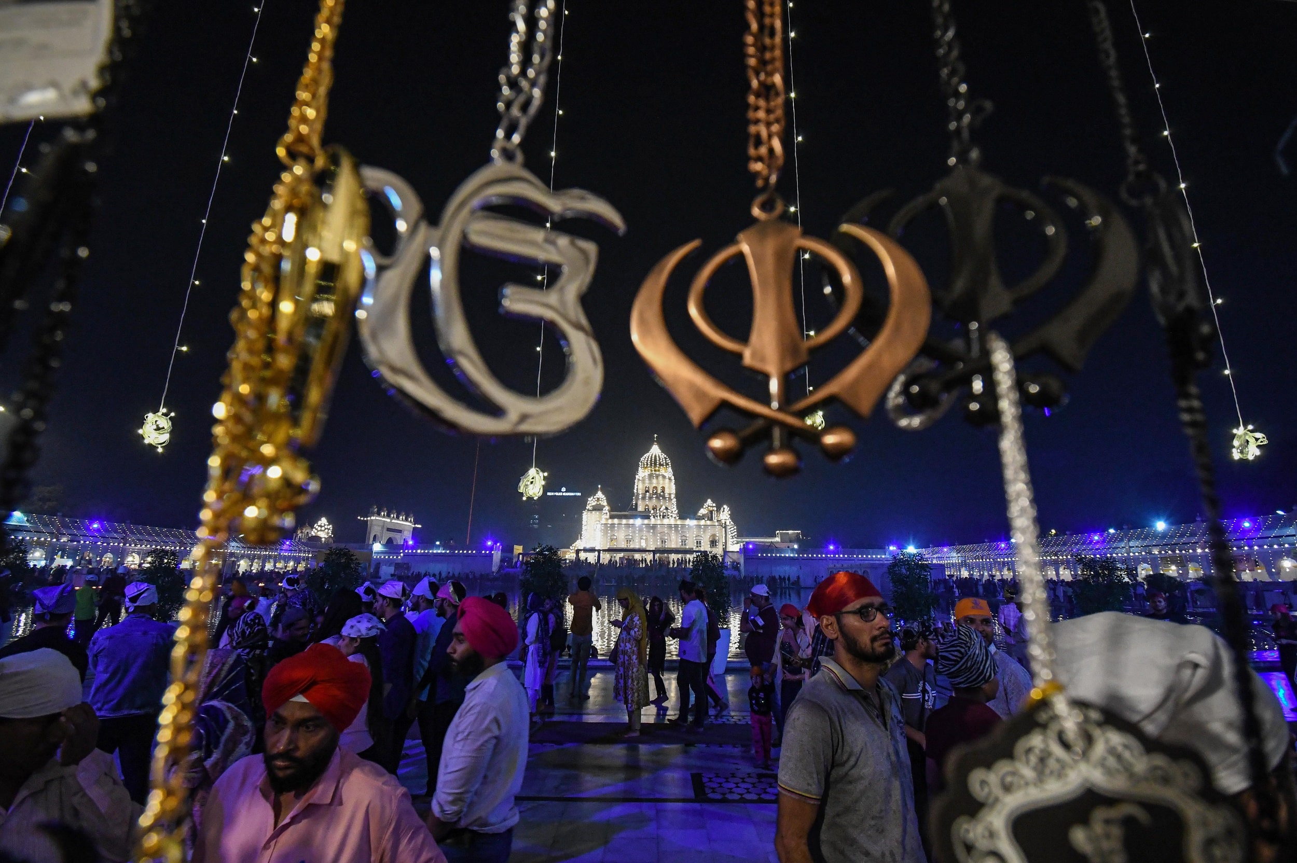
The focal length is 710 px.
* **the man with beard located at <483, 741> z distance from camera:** 2.4 meters.
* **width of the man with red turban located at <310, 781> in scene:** 0.5 meters.
